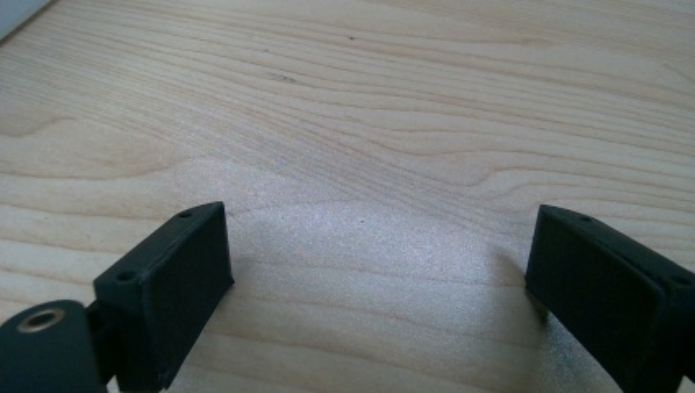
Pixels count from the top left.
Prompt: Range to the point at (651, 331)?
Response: Approx. 2.3 in.

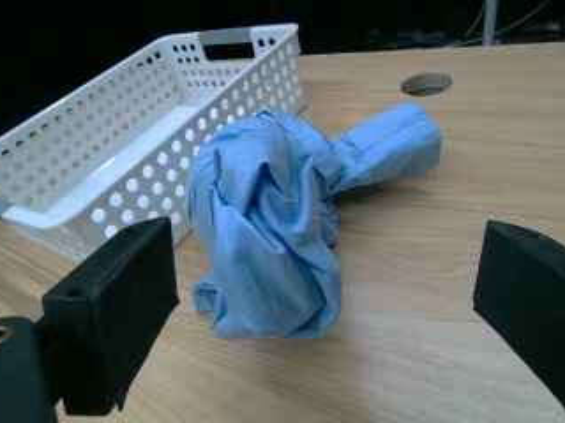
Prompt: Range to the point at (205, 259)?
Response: Approx. 11.3 in.

